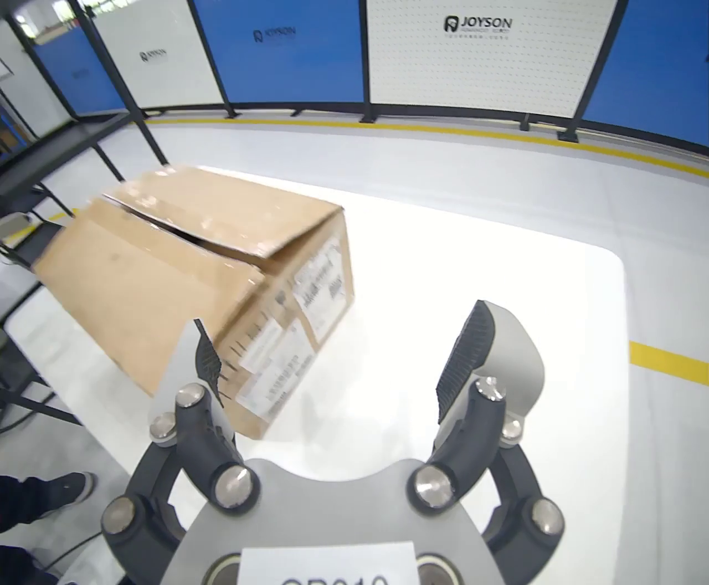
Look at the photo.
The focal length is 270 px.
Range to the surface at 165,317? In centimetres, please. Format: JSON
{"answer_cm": 21}
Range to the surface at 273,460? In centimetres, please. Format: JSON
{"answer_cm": 29}
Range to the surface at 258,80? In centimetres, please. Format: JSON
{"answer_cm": 232}
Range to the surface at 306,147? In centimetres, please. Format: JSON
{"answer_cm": 200}
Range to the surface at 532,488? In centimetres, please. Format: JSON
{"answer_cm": 7}
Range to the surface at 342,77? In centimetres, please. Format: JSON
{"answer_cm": 209}
